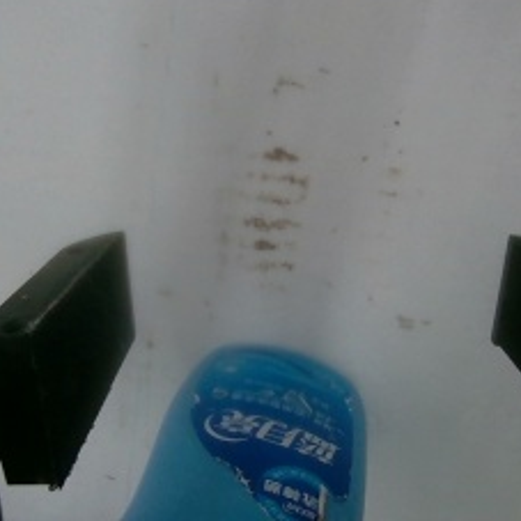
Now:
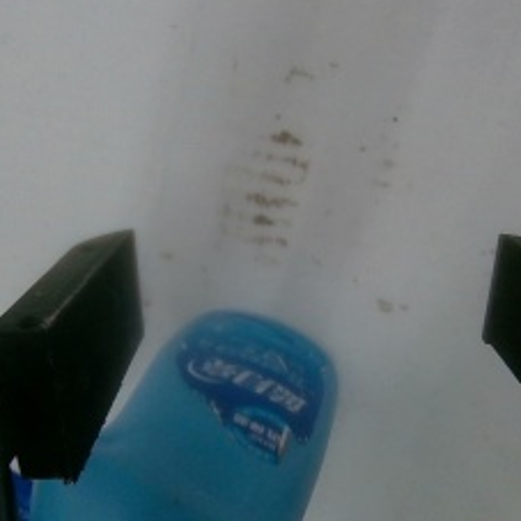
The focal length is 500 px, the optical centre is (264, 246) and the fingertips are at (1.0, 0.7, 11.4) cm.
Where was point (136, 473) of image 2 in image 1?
out of view
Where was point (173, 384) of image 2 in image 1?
[192, 450]
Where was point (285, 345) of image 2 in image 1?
[305, 380]
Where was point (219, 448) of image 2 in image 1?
out of view
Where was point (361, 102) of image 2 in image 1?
[358, 108]
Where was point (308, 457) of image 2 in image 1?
[350, 516]
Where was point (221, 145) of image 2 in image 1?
[211, 169]
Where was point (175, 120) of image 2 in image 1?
[158, 146]
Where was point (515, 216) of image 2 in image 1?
out of view
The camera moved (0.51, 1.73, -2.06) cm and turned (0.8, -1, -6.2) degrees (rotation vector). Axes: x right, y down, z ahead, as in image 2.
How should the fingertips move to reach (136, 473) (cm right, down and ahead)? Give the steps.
In image 1: out of view, so can't triangulate
Estimated depth ≈ 15.5 cm
Right of the camera = (x - centre x) · depth / focal length = (136 - 264) · 15.5 / 500 = -4.0 cm
Down from the camera = (y - centre y) · depth / focal length = (473 - 246) · 15.5 / 500 = 7.0 cm
From the fingertips = (right, down, depth) - fingertips = (-4.0, 7.0, 15.5) - (1.0, 0.7, 11.4) = (-5.0, 6.3, 4.1) cm
If I closed now, would that point be between the fingertips? no
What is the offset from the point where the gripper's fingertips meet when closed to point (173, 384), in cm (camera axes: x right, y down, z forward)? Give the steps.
In image 1: (192, 450)
Lens distortion: small
With the camera's turn undone = (192, 450) rotated by (-0.8, 1, 6.2) degrees = (178, 449)
Parallax in y = 449 - 384 = 65 px
Pixels from centre = 449 - 246 = 203 px
Depth = (focal length · move down - pixels from centre · move ahead) / parallax = (500 · 1.73 - 203 · (-2.06)) / 65 = (865 - (-418.18)) / 65 = 1283.18 / 65 = 19.7 cm
Right of the camera = (x - centre x) · depth / focal length = (173 - 264) · 19.7 / 500 = -3.6 cm
Down from the camera = (y - centre y) · depth / focal length = (384 - 246) · 19.7 / 500 = 5.4 cm
From the fingertips = (right, down, depth) - fingertips = (-3.6, 5.4, 19.7) - (1.0, 0.7, 11.4) = (-4.6, 4.7, 8.3) cm
If I closed now, would that point be between the fingertips? no
